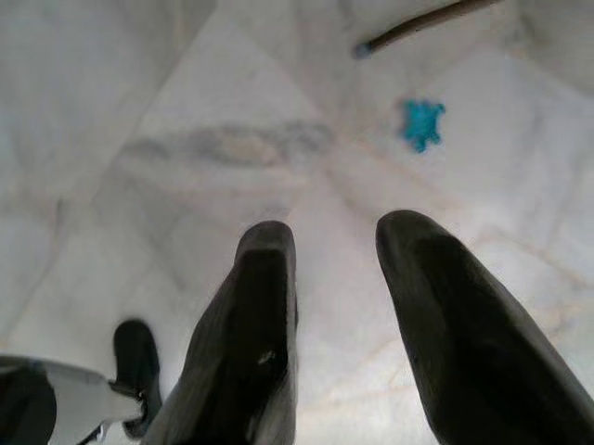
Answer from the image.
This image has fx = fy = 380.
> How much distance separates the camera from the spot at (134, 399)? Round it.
Somewhere near 0.56 m.
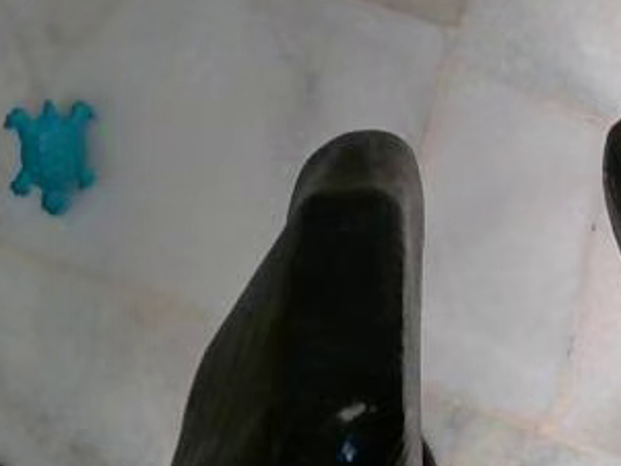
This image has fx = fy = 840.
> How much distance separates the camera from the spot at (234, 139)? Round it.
Somewhere near 0.70 m.
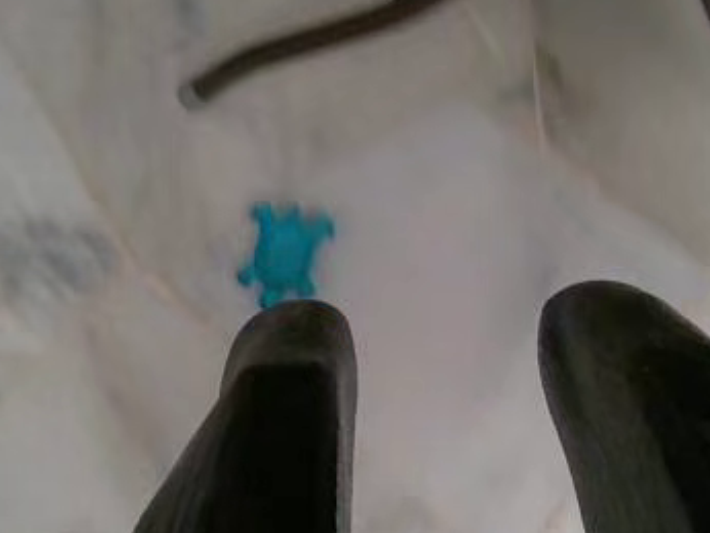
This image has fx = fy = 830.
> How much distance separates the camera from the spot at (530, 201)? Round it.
Somewhere near 0.69 m.
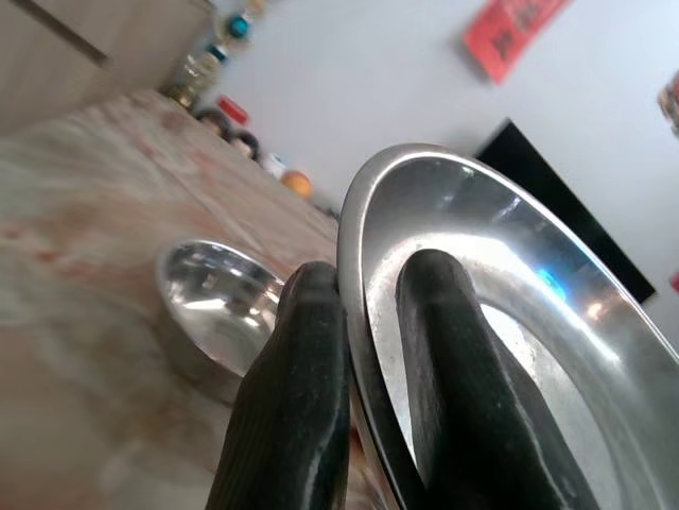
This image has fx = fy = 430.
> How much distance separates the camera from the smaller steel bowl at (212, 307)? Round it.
Somewhere near 0.32 m.
